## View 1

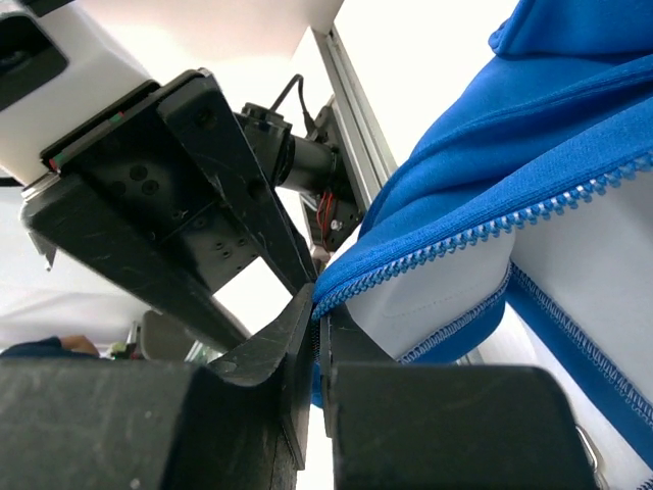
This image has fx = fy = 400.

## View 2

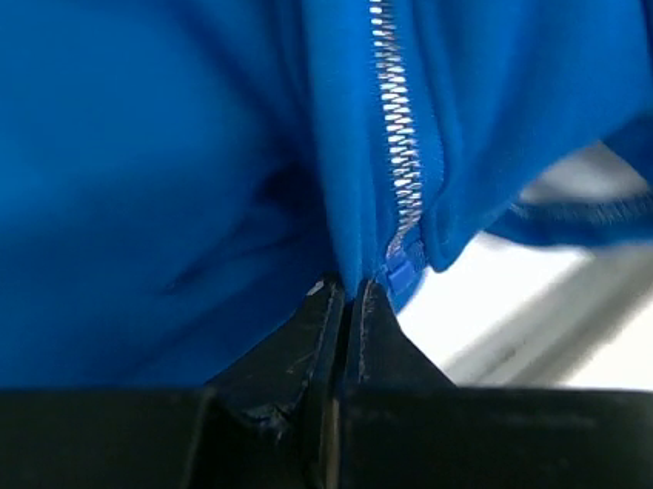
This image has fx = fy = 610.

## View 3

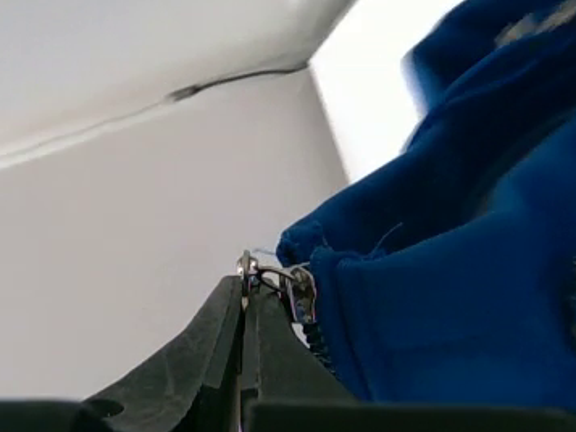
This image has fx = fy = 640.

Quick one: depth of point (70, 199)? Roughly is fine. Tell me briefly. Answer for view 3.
It's about 756 mm away.

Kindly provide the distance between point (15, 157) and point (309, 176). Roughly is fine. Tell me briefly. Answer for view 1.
~336 mm

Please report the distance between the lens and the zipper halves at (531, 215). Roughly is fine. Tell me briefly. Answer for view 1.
Roughly 96 mm.

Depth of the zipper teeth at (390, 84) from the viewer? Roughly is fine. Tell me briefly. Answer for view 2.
I'd say 150 mm.

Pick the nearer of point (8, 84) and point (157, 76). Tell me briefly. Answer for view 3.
Closer: point (8, 84)

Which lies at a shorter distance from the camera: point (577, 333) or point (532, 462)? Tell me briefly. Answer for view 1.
Point (532, 462), it seems.

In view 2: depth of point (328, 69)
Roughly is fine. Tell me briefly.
About 136 mm.

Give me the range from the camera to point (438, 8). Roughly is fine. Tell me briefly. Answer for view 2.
It's 168 mm away.

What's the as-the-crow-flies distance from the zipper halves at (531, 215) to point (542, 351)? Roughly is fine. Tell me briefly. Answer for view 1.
It comes to 167 mm.

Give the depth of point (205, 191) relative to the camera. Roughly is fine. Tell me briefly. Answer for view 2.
It's 169 mm away.

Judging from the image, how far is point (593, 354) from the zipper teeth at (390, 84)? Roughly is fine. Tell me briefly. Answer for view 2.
Estimated: 205 mm.

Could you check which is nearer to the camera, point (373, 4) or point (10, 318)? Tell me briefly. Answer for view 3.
Point (373, 4), by the look of it.

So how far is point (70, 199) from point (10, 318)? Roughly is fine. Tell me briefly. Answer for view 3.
Roughly 160 mm in a straight line.

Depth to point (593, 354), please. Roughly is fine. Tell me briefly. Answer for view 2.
Maybe 291 mm.

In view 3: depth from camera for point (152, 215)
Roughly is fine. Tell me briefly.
Around 770 mm.

